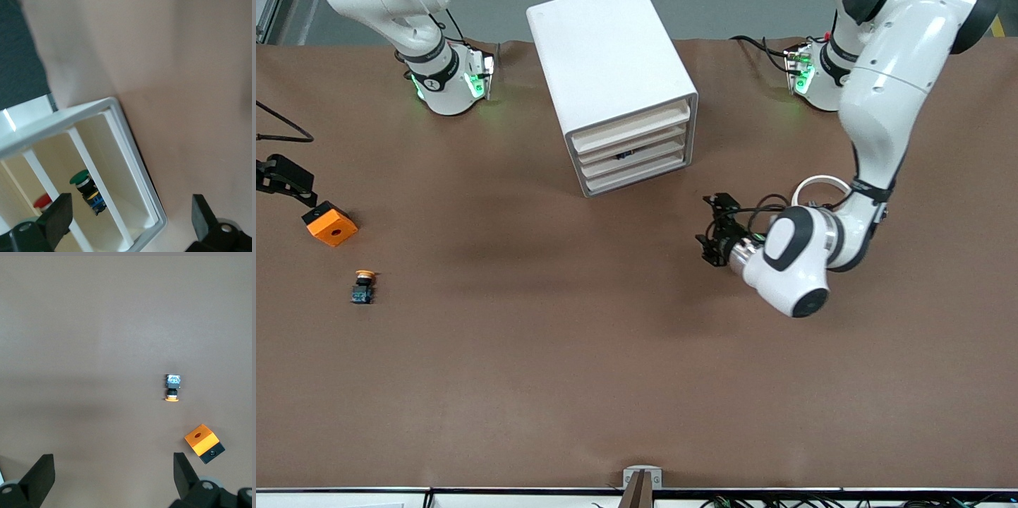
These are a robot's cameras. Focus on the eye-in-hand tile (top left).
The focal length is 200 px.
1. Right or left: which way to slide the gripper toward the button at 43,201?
left
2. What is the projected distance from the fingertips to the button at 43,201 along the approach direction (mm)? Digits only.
182
